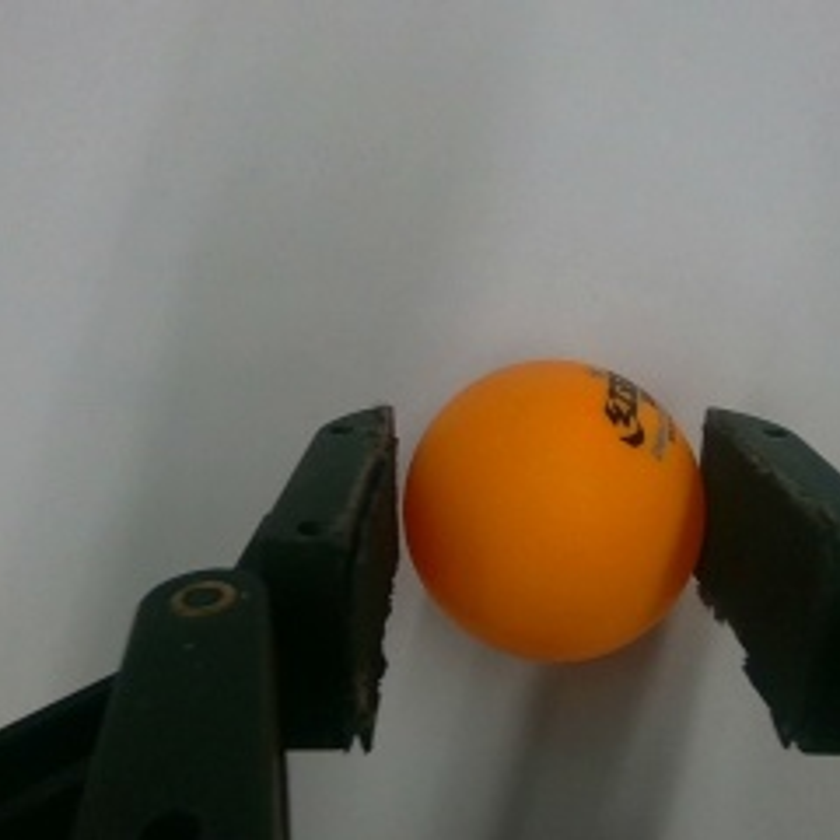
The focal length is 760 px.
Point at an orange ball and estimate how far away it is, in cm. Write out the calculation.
Pixel: (551, 481)
Edge pixels: (448, 405), (659, 615)
Span in pixels = sqrt((659 - 448)^2 + (615 - 405)^2) = 298 px
Actual span: about 3.4 cm
Distance = focal length * actual span / span in pixels = 760 * 3.4 / 298 = 8.7 cm
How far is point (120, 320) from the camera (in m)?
0.15
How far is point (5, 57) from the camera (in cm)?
16.0
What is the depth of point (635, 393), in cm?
8.7
